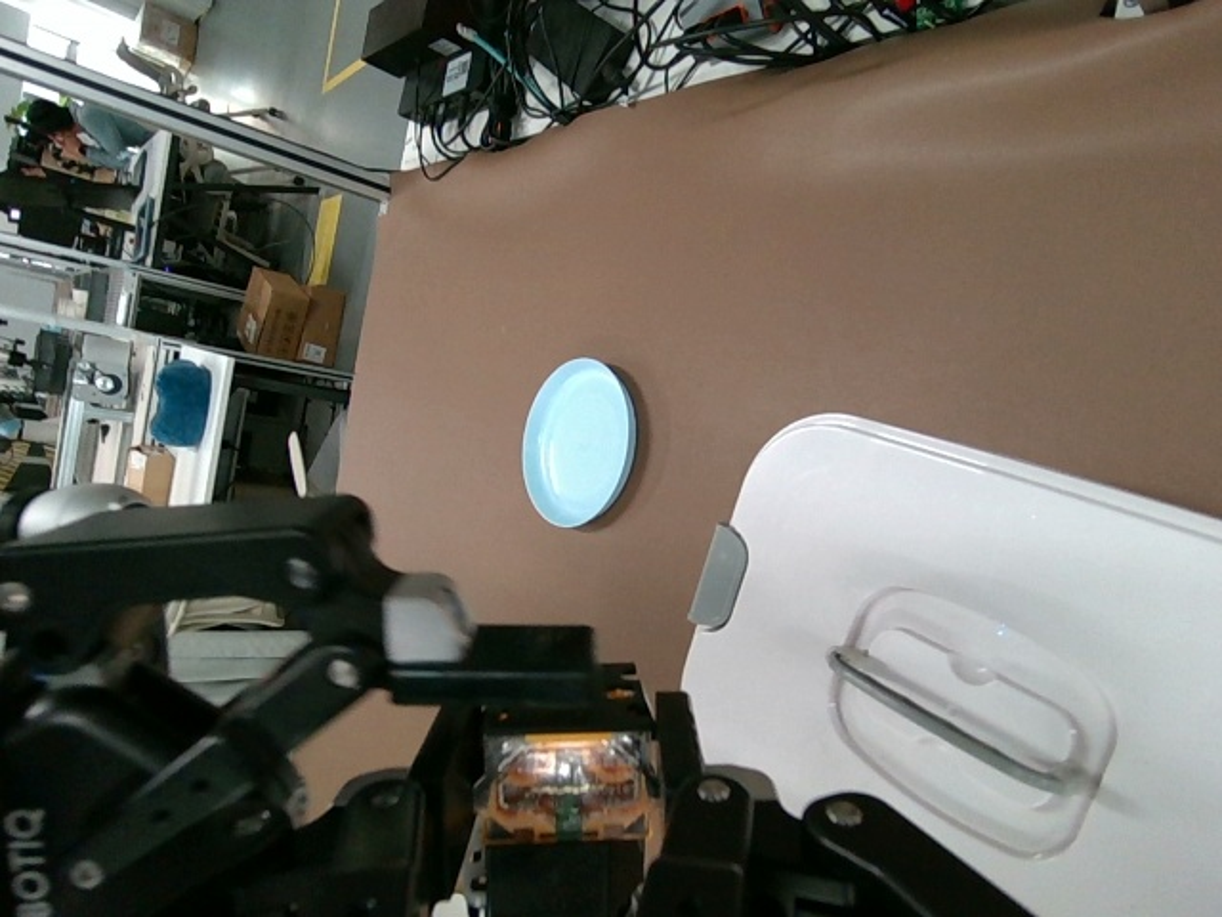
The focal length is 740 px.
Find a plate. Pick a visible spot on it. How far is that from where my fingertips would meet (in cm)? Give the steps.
Where the fingertips would meet: pixel (566, 730), depth ≈ 16.4 cm
Plate: pixel (579, 440), depth ≈ 81.2 cm
Ahead = object depth − fingertip depth = 81.2 − 16.4 = 64.8 cm
Right of the fingertips ≈ -2.9 cm
Down from the fingertips ≈ -8.3 cm
Total distance = √(ahead² + right² + down²) = √(64.8² + (-2.9)² + (-8.3)²) = 65.4 cm
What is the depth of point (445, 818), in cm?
12.5
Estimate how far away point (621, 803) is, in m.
0.14
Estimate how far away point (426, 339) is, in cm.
114.5
